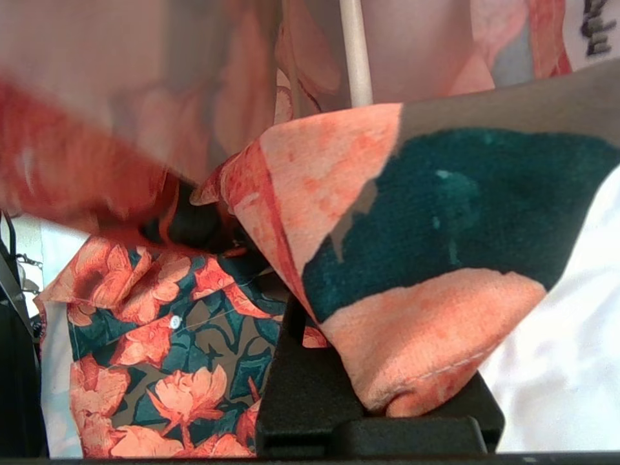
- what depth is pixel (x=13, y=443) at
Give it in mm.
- approx. 395 mm
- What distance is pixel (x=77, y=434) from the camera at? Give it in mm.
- approx. 384 mm
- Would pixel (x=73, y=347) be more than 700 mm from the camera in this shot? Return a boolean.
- false
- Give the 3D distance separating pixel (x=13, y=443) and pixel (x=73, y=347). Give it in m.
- approx. 0.101 m
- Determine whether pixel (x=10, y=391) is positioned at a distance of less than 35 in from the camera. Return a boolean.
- true
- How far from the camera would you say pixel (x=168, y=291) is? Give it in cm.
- approx. 40.8 cm
